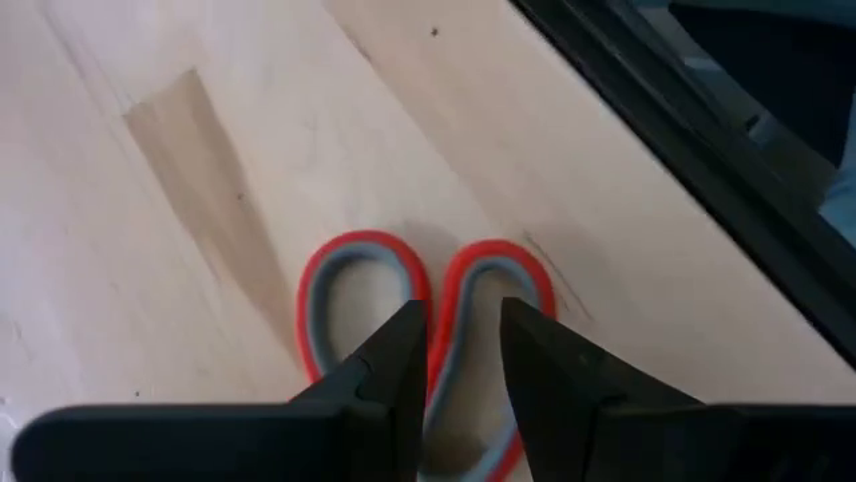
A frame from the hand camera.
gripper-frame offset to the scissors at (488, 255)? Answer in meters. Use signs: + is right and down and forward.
(0.007, -0.009, 0.021)
